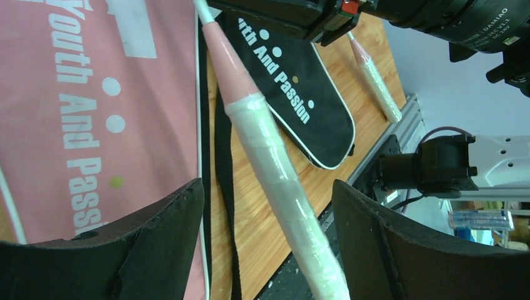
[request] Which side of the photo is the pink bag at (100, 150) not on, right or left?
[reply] right
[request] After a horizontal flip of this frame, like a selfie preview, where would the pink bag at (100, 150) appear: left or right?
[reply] right
